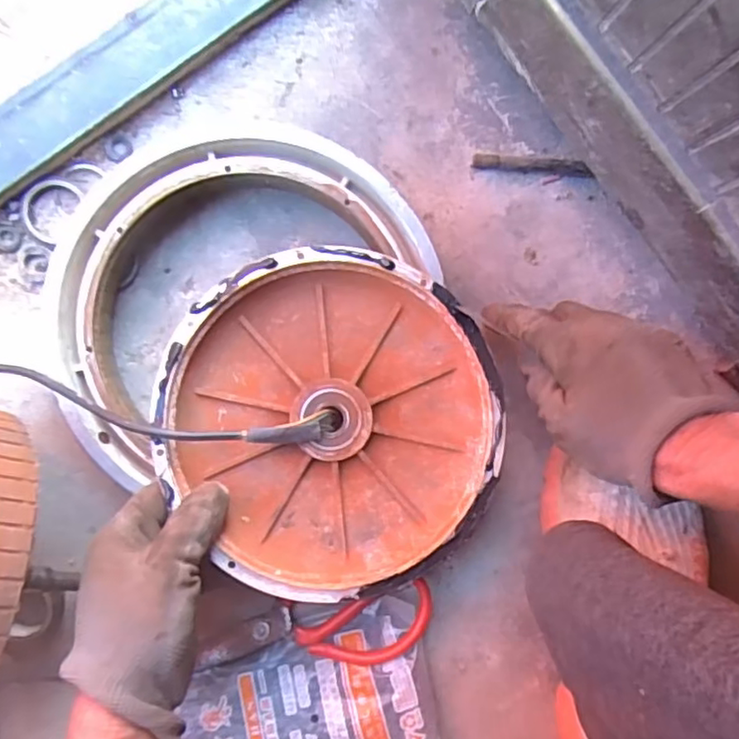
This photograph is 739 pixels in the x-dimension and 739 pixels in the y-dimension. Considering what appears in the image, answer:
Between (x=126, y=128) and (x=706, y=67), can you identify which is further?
(x=126, y=128)

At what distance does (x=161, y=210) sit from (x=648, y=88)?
31.9 centimetres

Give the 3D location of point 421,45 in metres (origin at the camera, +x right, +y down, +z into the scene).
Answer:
(0.037, -0.234, 0.451)

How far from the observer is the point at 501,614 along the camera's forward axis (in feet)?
1.57

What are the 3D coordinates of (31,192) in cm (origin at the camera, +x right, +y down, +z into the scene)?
(-23.2, -12.2, 43.0)

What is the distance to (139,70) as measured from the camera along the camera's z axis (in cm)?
41.7

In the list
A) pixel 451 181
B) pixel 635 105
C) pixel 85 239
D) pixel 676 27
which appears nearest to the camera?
pixel 676 27

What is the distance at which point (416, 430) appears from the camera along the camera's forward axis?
1.357 ft

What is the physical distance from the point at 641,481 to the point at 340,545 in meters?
0.19

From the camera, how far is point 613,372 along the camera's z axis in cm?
35.5

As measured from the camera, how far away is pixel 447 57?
1.489 ft

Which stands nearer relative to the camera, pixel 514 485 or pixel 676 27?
pixel 676 27

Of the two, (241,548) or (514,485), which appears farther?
(514,485)

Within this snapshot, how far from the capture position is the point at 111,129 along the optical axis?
17.10 inches

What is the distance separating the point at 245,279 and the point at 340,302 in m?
0.06

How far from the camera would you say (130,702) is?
31.3cm

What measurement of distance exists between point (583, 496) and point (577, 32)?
0.957 ft

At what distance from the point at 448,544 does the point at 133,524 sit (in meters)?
0.19

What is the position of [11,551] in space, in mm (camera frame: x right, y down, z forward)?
(-180, 92, 315)

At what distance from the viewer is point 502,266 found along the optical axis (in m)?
0.47

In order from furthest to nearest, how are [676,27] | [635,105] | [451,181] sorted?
[451,181]
[635,105]
[676,27]

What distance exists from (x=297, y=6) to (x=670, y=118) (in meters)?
0.26

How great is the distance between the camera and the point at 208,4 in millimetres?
416
